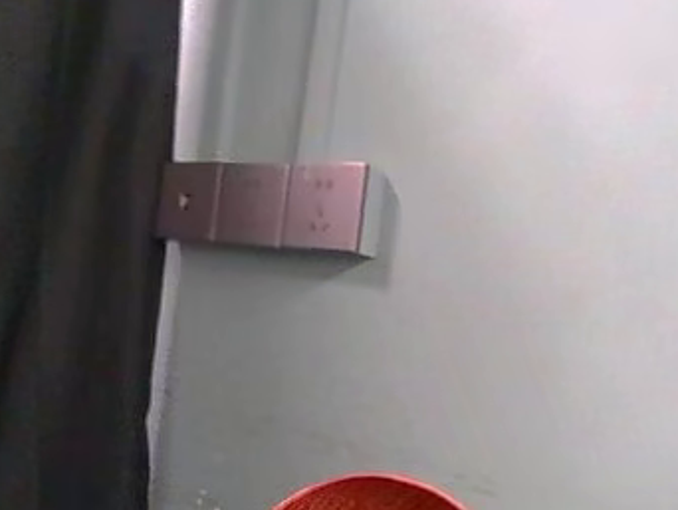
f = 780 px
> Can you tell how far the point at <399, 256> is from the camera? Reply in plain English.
I'd estimate 76.6 centimeters.
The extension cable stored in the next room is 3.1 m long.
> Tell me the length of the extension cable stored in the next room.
The extension cable is 3.1 m long.
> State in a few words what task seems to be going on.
No clear task visible
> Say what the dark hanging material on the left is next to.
It is next to the row of wall-mounted socket panels.
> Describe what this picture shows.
A row of three pinkish-brown socket panels is mounted on a pale grey wall, with a dark curtain-like surface on the left and the top of a red rounded object at the bottom.
